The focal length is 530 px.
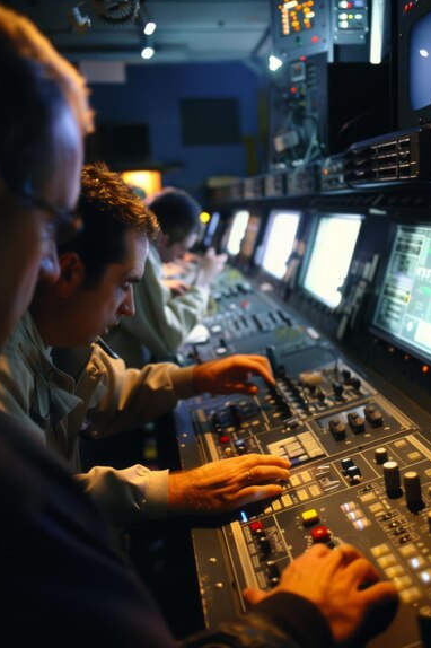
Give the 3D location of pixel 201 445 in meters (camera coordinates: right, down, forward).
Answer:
(-0.04, 0.31, 1.37)

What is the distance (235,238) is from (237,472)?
3502 mm

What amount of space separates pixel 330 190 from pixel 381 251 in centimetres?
50

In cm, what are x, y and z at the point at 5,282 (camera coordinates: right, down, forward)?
(-22, -4, 55)

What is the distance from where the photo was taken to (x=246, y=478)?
1077mm

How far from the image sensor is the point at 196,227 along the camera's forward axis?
3294 mm

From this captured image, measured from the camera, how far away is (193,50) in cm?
557

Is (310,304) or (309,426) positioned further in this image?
(310,304)

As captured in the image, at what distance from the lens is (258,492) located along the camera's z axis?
1.05m

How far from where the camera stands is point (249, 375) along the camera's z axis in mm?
1613

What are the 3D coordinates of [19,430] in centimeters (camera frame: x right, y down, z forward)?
(-21, 11, 56)

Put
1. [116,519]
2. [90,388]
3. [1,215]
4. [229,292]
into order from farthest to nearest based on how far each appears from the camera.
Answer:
[229,292], [90,388], [116,519], [1,215]

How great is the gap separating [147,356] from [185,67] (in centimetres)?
574

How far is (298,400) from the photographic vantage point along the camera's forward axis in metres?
1.47

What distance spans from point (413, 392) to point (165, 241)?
6.84 feet

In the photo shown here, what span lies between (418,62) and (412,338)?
75 centimetres

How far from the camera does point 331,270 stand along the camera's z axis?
6.67 feet

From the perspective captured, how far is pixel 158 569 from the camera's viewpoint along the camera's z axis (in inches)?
86.0

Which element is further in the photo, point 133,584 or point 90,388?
point 90,388

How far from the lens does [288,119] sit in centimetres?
274

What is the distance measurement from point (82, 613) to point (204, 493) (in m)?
0.58

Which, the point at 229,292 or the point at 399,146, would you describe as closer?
the point at 399,146

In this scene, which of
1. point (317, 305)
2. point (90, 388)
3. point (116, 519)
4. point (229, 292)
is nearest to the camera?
point (116, 519)
